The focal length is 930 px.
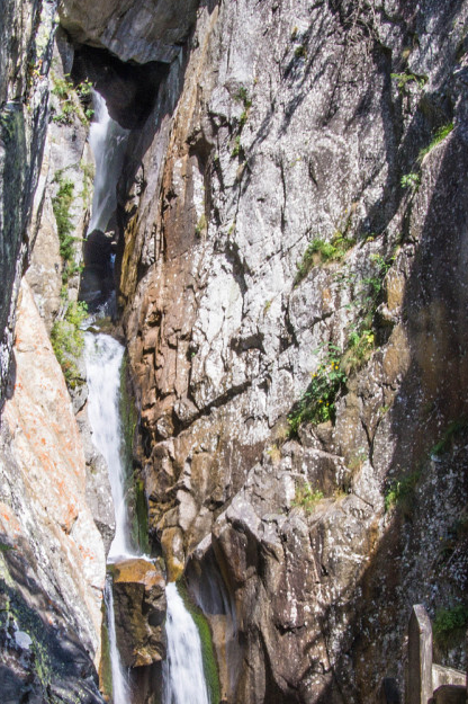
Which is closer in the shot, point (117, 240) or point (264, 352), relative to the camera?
point (264, 352)

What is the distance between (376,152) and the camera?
11698mm

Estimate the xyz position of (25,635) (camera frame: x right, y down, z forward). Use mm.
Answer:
(-801, 1088, 3453)

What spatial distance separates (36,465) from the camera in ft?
16.5

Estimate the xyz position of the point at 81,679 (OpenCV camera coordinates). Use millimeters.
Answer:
(-624, 1344, 3687)

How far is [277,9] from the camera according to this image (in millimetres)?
13676

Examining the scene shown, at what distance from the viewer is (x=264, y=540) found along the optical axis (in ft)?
33.5

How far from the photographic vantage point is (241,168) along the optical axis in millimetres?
13347

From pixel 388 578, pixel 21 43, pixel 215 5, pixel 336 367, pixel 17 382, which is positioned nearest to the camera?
pixel 21 43

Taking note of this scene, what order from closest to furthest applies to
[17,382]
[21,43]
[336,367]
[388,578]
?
1. [21,43]
2. [17,382]
3. [388,578]
4. [336,367]

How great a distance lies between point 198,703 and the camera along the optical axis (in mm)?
11106

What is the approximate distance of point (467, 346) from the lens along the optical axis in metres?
9.28

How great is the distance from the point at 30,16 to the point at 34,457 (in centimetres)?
227

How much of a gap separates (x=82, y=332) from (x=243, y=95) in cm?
412

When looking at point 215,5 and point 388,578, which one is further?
point 215,5

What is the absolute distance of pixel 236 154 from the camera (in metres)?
13.5

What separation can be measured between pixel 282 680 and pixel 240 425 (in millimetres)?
3349

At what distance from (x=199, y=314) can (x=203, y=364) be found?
775 mm

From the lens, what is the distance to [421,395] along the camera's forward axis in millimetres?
9512

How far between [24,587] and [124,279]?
38.5 ft

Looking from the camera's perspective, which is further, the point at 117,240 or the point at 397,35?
the point at 117,240

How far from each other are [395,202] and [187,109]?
474 cm

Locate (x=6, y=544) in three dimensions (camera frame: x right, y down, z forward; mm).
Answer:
(-951, 804, 3783)
